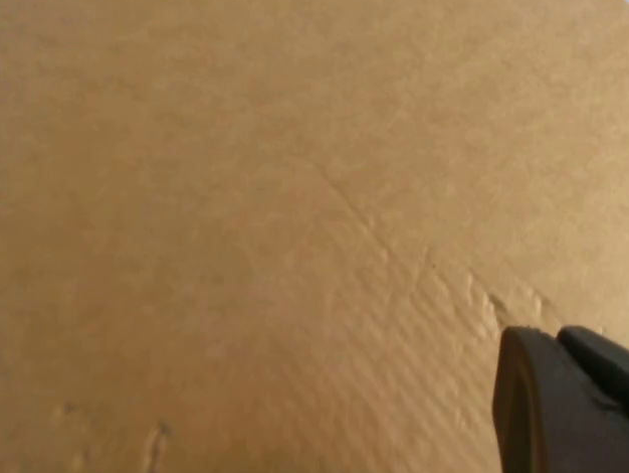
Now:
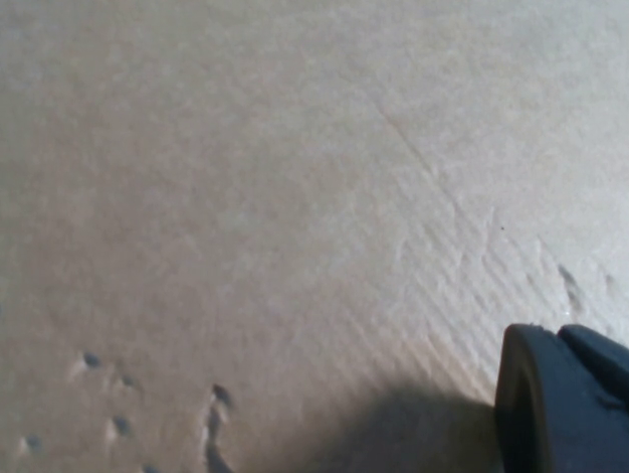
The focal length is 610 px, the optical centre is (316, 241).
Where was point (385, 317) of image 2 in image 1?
[311, 356]
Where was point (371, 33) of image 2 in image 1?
[319, 110]
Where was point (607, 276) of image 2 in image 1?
[543, 299]
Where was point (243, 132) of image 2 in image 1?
[198, 214]
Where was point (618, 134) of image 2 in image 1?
[573, 161]
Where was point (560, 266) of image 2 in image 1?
[491, 295]
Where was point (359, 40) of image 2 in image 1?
[308, 119]
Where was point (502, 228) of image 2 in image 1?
[434, 267]
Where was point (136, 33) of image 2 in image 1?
[116, 149]
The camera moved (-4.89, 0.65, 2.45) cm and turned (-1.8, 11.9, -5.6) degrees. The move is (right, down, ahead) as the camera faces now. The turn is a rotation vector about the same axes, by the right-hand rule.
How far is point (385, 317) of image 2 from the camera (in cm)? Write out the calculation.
Match in image 1: (311, 356)
Lens distortion: small
With the camera's turn undone = (311, 356) rotated by (1.8, -11.9, 5.6) degrees = (172, 332)
Shift in x = 172 - 385 = -213 px
Pixels from centre = 172 - 316 = -144 px
Depth = (focal length · move right - pixels from centre · move ahead) / shift = (610 · (-4.89) - (-144) · 2.45) / (-213) = (-2982.9 - (-352.8)) / (-213) = -2630.1 / (-213) = 12.3 cm
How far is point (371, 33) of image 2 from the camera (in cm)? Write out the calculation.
Match in image 1: (319, 110)
Lens distortion: small
With the camera's turn undone = (319, 110) rotated by (1.8, -11.9, 5.6) degrees = (205, 82)
Shift in x = 205 - 371 = -166 px
Pixels from centre = 205 - 316 = -111 px
Depth = (focal length · move right - pixels from centre · move ahead) / shift = (610 · (-4.89) - (-111) · 2.45) / (-166) = (-2982.9 - (-271.95)) / (-166) = -2710.95 / (-166) = 16.3 cm
